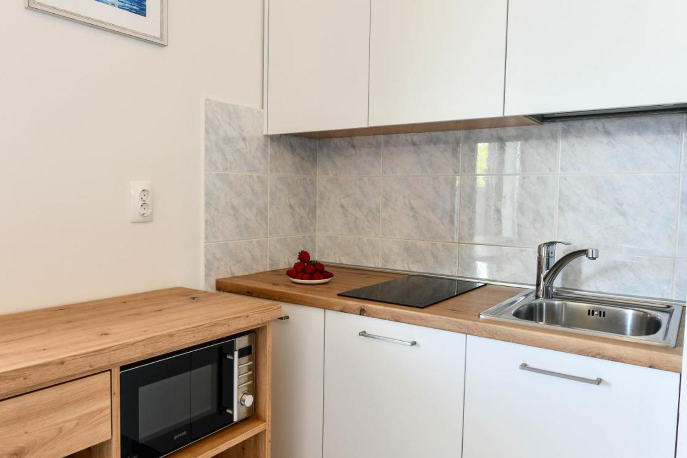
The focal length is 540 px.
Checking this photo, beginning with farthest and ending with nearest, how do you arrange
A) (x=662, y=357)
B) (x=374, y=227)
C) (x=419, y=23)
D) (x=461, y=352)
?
(x=374, y=227) > (x=419, y=23) > (x=461, y=352) > (x=662, y=357)

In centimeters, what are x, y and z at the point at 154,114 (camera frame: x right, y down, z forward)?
(-64, -39, 180)

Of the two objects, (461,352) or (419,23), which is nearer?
(461,352)

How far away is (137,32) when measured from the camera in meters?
1.72

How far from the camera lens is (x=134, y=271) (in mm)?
1766

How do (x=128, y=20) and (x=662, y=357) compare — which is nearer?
(x=662, y=357)

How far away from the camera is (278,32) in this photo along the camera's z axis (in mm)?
2187

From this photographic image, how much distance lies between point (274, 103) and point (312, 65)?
228 millimetres

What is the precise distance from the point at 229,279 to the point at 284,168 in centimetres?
58

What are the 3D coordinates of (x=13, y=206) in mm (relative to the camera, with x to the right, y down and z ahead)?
(-907, -62, 1426)

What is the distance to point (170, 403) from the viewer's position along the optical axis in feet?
4.42

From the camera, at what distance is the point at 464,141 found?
2146 mm

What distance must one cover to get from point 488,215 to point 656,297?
0.60m

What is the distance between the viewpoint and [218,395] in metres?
1.49

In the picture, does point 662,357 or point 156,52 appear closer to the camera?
point 662,357

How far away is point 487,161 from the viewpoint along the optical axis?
2098 millimetres

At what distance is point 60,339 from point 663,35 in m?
1.68

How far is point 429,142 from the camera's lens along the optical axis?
2.23m

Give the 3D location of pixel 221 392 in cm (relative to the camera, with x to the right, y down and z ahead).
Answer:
(-34, 46, 150)

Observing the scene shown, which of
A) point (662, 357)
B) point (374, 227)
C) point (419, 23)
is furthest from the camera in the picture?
point (374, 227)

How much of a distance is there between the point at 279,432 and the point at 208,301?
2.12 feet

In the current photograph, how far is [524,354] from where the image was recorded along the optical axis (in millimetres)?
1464

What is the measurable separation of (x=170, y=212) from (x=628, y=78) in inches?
57.8
